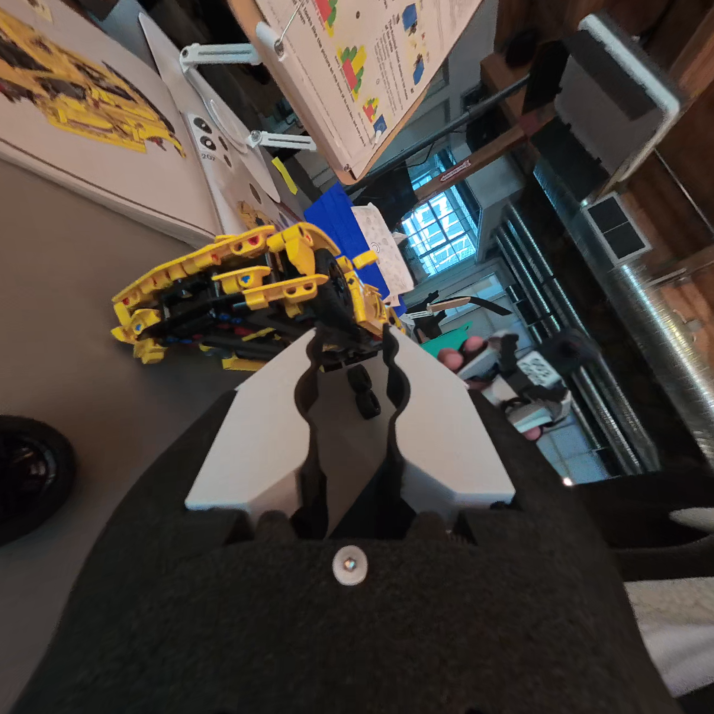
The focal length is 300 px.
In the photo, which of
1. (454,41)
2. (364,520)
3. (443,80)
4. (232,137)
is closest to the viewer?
(364,520)

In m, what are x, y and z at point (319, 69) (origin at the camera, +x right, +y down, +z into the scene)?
(-0.047, -0.355, 0.370)

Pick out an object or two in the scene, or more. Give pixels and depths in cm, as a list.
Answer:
- open instruction booklet (216, 154): 33.8 cm
- blue bin (340, 231): 64.1 cm
- grey table (77, 386): 14.1 cm
- picture sheet (347, 77): 40.4 cm
- black wheel (336, 293): 15.8 cm

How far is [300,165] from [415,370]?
5317 millimetres

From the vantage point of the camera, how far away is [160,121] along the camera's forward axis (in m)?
0.272

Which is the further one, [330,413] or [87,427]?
[330,413]

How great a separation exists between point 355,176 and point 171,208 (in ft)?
1.281

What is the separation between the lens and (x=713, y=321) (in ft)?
10.583

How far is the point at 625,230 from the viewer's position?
9.668 ft

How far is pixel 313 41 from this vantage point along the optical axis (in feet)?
1.131

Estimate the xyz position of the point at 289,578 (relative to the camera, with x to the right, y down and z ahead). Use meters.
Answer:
(-0.011, 0.035, 0.048)

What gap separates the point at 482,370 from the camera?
0.289 meters

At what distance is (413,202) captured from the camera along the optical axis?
166.9cm

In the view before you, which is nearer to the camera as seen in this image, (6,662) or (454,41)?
(6,662)

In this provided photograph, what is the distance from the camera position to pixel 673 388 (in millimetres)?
3049

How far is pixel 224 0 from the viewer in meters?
1.635

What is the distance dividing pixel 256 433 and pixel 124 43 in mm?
465

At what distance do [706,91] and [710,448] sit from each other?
3.123 metres
